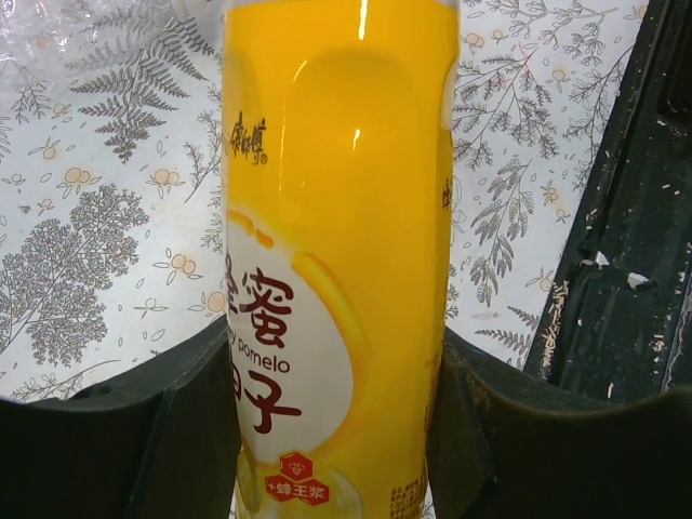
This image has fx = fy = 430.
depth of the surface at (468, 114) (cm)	30
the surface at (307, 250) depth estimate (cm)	8
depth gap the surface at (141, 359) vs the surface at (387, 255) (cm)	18
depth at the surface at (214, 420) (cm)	10
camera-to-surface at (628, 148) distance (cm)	31
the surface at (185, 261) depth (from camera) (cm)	28
